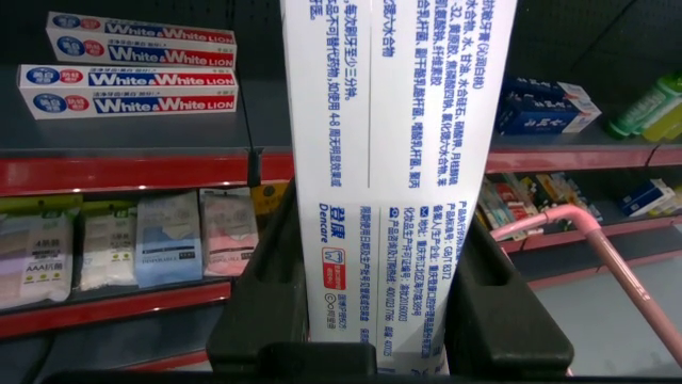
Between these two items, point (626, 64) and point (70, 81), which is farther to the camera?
point (626, 64)

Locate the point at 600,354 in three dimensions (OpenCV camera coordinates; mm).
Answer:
(1135, 684, 1496)

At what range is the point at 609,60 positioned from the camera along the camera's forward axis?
3.558 ft

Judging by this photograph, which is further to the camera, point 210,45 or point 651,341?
point 651,341

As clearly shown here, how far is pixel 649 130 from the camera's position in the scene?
29.12 inches

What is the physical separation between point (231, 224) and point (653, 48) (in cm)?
141.2

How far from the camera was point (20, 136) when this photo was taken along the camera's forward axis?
0.353 metres

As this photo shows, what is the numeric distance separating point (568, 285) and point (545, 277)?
269 millimetres

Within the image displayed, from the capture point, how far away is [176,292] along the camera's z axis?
712mm

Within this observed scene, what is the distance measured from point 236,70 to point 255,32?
0.436ft

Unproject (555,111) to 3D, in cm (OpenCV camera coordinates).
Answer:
(40.3, -15.7, 63.7)

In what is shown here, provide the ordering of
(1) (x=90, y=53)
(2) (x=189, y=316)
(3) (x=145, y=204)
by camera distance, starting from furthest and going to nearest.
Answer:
(2) (x=189, y=316) → (3) (x=145, y=204) → (1) (x=90, y=53)

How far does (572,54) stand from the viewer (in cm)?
101.8

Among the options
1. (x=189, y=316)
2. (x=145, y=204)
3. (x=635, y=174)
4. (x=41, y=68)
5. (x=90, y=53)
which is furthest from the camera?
(x=635, y=174)

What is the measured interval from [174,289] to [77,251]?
0.209 meters

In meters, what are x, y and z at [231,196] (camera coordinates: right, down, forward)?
(-0.253, 0.002, 0.825)

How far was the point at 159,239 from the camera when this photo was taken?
2.344ft

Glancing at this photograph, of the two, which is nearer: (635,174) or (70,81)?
(70,81)

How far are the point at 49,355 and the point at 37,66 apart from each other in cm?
92.1

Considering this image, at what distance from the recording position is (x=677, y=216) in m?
1.354

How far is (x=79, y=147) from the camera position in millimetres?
362

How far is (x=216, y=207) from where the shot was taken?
2.609 feet

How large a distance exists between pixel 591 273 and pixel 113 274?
1.910 metres
